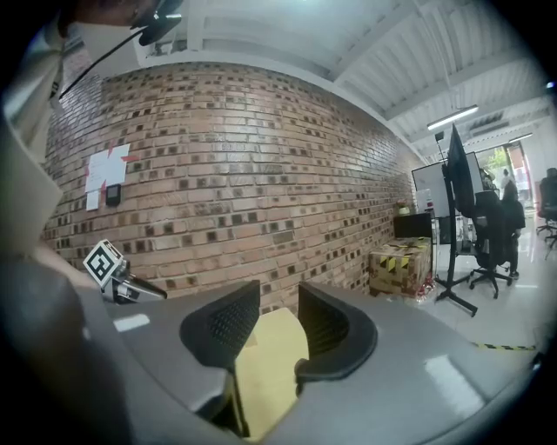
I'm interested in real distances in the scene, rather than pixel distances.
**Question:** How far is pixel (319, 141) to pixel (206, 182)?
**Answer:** Around 80.1 cm

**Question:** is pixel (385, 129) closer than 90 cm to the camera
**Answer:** No

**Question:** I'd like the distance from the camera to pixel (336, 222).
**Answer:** Around 83.0 cm

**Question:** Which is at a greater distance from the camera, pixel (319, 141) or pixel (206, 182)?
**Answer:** Pixel (319, 141)

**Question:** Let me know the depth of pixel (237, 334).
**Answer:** Around 6.8 cm

